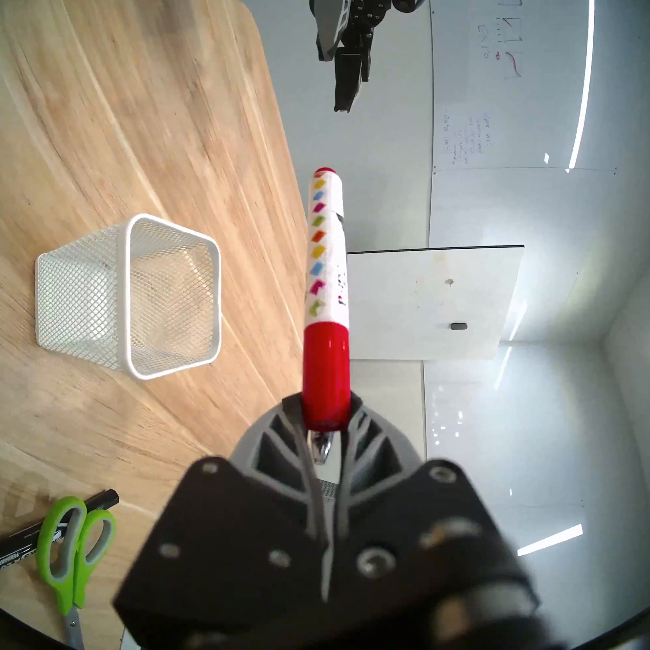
(1) If I tell someone to run a cable straight from the camera to one object, which needs less cable, the marker near (327, 298) or the scissors near (68, 576)?
1: the marker
2: the scissors
Solution: 1
(2) For the scissors near (68, 576) to have a smaller x coordinate than the marker near (327, 298), which way must the x-axis increase across the image: left or right?
1: left
2: right
Solution: 2
(3) To centre the scissors near (68, 576), which direction would be counterproductive to pan, left or right?
1: left
2: right
Solution: 2
(4) Making a collage where they overlap and the real depth order is kept, which of the scissors near (68, 576) or the marker near (327, 298) goes behind?
1: the scissors
2: the marker
Solution: 1
